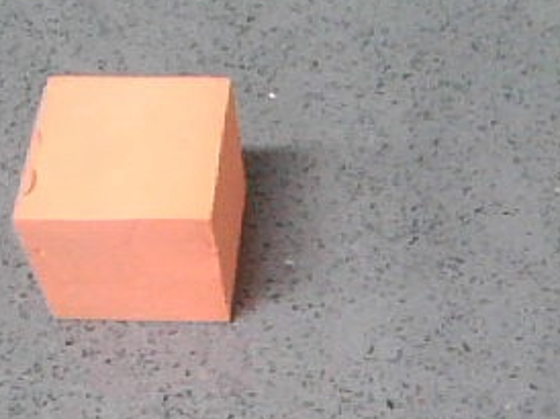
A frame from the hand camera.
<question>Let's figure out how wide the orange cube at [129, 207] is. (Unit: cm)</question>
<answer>7.7</answer>
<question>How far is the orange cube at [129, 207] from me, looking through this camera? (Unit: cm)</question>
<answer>30.1</answer>
